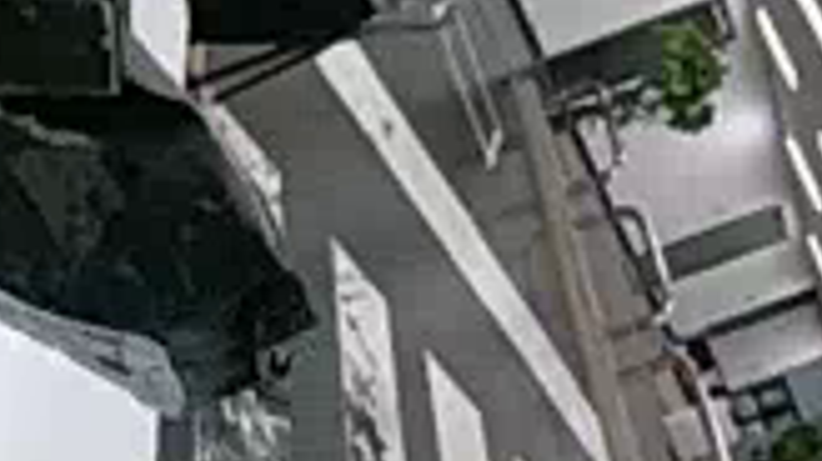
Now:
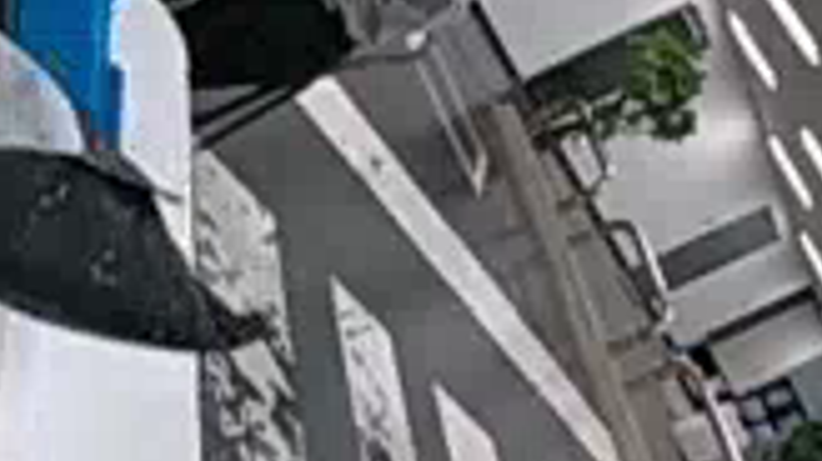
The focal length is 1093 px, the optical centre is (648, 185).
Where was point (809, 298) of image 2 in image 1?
[812, 299]
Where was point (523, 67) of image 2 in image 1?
[548, 45]
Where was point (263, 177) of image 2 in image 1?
[273, 135]
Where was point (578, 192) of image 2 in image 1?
[590, 176]
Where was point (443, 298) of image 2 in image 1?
[445, 270]
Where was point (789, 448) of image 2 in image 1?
[779, 448]
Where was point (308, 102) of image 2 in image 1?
[325, 64]
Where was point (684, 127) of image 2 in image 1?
[702, 119]
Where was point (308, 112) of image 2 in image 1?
[324, 74]
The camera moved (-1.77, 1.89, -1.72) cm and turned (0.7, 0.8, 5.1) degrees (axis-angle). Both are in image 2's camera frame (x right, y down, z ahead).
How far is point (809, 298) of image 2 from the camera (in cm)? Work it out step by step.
Match in image 1: (812, 299)
Lens distortion: small
Without the rotation = (812, 299) rotated by (-0.7, -0.8, -5.1) degrees = (807, 298)
Disparity in x = 807 - 809 = -2 px, too small to triangulate
Estimated depth ~ 830.1 cm
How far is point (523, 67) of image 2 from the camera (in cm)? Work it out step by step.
Match in image 1: (548, 45)
Lens distortion: small
Without the rotation = (548, 45) rotated by (-0.7, -0.8, -5.1) degrees = (521, 68)
Disparity in x = 521 - 523 = -2 px, too small to triangulate
Estimated depth ~ 798.5 cm
